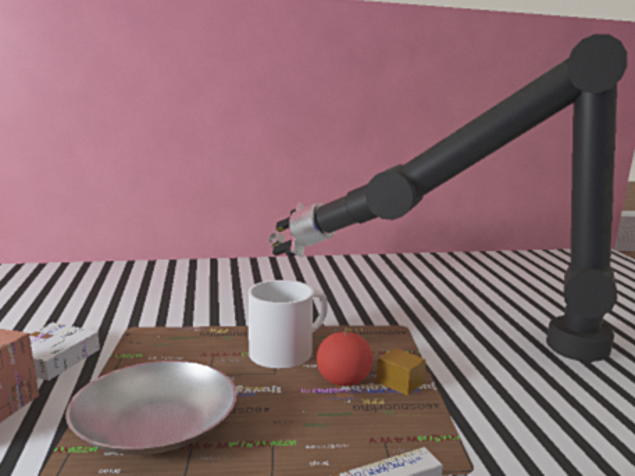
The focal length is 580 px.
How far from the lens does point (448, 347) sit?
79.0cm

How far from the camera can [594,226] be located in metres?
0.725

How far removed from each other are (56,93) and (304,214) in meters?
0.483

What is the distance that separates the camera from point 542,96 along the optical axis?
70.6 centimetres

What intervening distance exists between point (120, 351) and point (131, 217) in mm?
387

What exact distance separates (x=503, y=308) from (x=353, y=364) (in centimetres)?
37.9

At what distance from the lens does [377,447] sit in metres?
0.573

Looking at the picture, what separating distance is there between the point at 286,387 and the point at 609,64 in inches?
21.01

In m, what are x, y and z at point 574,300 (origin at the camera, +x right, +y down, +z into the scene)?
(0.340, 0.082, 0.745)

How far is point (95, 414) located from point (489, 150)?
556 millimetres

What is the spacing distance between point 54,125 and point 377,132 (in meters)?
0.566

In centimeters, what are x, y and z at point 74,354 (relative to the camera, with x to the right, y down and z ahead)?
(-29.7, 14.3, 72.5)

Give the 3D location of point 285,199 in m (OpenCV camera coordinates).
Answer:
(-0.060, -0.074, 1.129)

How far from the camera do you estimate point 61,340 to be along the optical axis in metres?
0.733

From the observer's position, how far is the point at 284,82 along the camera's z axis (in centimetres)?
106.9

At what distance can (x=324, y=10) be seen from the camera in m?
1.046

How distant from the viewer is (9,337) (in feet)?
2.048

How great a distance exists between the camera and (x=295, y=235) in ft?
2.910
